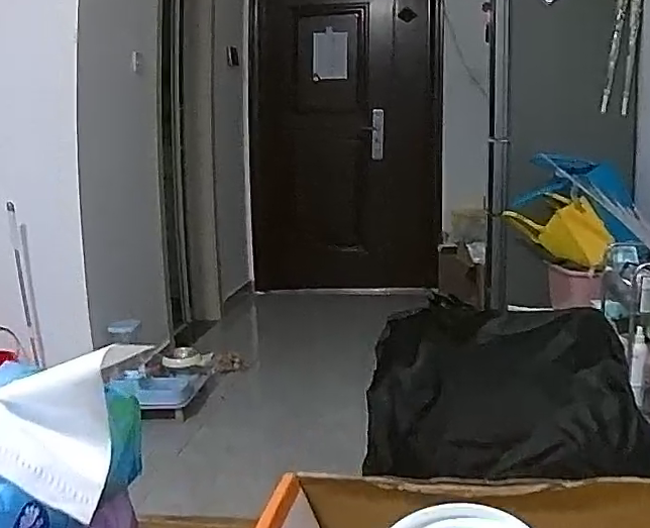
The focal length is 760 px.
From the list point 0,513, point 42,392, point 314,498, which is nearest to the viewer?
point 0,513

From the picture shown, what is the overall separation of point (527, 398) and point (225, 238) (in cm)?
309.8

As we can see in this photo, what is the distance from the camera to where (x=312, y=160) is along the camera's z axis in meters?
4.579

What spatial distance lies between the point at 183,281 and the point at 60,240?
1171 millimetres

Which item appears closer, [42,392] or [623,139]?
[42,392]

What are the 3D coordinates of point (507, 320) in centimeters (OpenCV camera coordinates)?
(34.6, 10.5, 141.2)

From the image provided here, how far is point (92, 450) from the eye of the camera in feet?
1.094

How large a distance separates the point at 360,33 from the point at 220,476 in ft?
9.965

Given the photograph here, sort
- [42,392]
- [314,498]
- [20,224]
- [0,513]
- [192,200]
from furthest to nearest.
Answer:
[192,200]
[20,224]
[314,498]
[42,392]
[0,513]

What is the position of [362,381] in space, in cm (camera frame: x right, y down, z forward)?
(14.9, 46.4, 298.6)

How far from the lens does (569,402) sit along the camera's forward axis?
133.2 cm

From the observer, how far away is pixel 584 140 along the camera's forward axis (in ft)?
8.891

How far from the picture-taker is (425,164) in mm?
4496

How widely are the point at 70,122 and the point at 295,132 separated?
221.5 centimetres

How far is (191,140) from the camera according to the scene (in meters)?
3.874

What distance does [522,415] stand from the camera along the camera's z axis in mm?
1346

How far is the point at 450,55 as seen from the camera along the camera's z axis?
4.364 meters

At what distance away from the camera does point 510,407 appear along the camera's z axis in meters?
1.354

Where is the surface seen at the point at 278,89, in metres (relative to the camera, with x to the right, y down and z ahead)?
(-0.307, -1.066, 4.535)

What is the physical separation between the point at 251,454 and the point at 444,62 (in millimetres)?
2877

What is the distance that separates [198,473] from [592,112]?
6.220 feet

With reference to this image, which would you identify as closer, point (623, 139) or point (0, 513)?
point (0, 513)

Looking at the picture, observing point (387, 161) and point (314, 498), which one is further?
point (387, 161)
